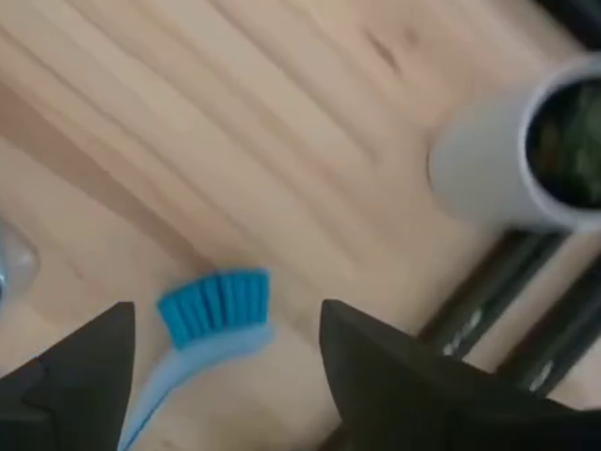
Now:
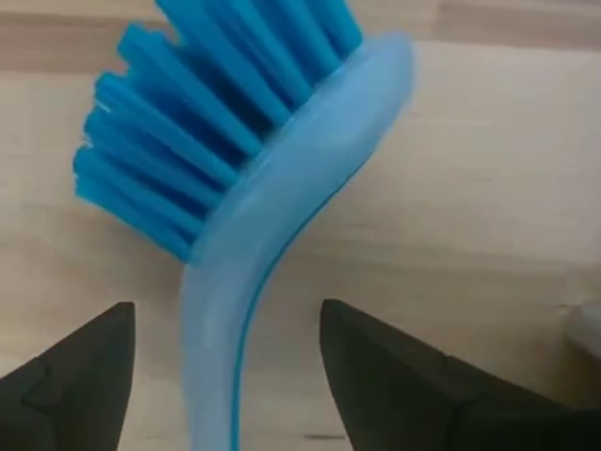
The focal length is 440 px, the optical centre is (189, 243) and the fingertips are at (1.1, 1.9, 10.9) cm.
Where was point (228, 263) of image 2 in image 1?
[189, 357]
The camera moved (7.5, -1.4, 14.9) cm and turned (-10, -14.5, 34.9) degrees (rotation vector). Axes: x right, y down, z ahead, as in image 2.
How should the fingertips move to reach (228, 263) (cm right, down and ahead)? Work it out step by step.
Same point in image 1: (189, 357)
Lens distortion: small
Corrected for the turn = (189, 357) rotated by (10, 14.5, -34.9) degrees = (339, 231)
Disparity in x = 339 - 228 = 111 px
Pixels from centre = 339 - 189 = 150 px
Depth = (focal length · move right - pixels from centre · move ahead) / disparity = (440 · 7.5 - 150 · 14.9) / 111 = (3300 - 2235) / 111 = 1065 / 111 = 9.6 cm
Right of the camera = (x - centre x) · depth / focal length = (228 - 189) · 9.6 / 440 = 0.9 cm
Down from the camera = (y - centre y) · depth / focal length = (263 - 243) · 9.6 / 440 = 0.4 cm
From the fingertips = (right, down, depth) - fingertips = (0.9, 0.4, 9.6) - (1.1, 1.9, 10.9) = (-0.2, -1.5, -1.3) cm
Between the fingers? no
